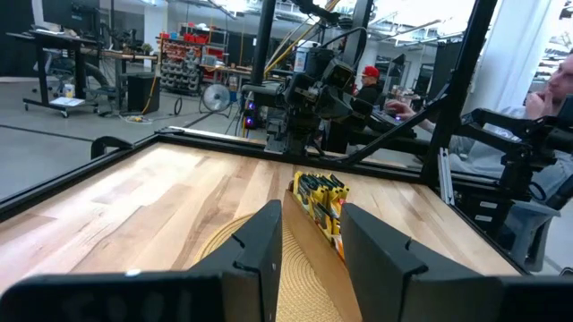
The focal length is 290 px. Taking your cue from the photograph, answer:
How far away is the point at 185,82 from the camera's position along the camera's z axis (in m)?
4.051

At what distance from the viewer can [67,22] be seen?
3.260 m

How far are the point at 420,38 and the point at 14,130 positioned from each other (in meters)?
4.338

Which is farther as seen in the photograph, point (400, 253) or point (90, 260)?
point (90, 260)

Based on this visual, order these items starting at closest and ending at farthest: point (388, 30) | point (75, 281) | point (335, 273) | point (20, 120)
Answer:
point (75, 281) → point (335, 273) → point (20, 120) → point (388, 30)

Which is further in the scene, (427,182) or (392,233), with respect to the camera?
(427,182)

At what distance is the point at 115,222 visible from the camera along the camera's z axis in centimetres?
33.6

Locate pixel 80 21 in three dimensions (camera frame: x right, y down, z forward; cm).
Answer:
(-241.3, -164.6, 331.2)

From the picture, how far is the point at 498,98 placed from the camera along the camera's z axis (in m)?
2.957

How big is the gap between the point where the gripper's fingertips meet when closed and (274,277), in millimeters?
31

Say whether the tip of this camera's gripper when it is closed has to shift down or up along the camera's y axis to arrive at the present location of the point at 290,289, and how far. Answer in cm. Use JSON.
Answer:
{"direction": "down", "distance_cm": 10.6}

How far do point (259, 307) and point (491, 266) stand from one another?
40.9cm

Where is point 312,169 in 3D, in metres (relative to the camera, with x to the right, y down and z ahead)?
(0.047, 0.012, 0.573)

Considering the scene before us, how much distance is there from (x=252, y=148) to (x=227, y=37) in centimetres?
371.8

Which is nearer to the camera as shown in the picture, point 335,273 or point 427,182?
point 335,273

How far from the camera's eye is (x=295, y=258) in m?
0.327

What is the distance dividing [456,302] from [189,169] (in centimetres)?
48.1

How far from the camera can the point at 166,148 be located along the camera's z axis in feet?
1.788

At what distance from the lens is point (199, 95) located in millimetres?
4084

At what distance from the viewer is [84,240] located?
1.000ft

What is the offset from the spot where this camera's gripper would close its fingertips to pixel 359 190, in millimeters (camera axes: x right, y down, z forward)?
(111, 28, 388)

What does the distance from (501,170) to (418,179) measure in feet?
1.014

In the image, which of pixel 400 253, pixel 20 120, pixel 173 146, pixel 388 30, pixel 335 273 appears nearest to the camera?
pixel 400 253

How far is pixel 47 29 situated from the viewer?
10.262ft

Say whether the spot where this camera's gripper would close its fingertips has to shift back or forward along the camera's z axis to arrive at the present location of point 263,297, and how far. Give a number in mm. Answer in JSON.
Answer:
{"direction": "back", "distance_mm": 41}

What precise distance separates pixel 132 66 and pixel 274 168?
13.574ft

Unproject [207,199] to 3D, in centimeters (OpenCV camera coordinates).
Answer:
(-11.6, 5.1, 41.1)
